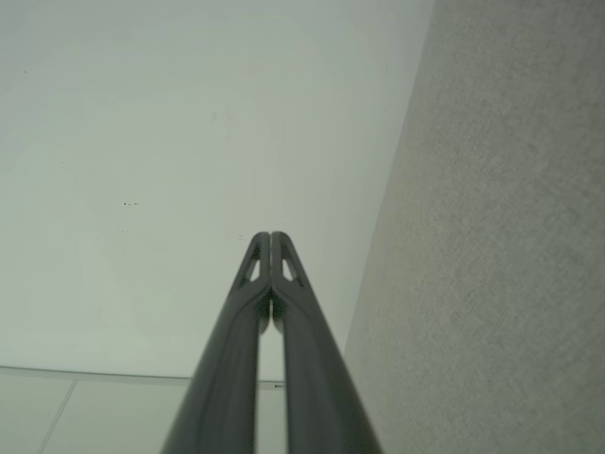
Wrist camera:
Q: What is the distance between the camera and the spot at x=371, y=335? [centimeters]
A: approximately 39.9 cm
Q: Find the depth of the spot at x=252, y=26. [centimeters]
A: approximately 48.8 cm
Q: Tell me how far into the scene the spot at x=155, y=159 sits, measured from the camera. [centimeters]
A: approximately 59.7 cm
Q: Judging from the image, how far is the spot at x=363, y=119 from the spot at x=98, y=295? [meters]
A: approximately 0.734 m
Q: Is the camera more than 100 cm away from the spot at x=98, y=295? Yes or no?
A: no
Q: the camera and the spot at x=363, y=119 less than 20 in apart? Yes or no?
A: no
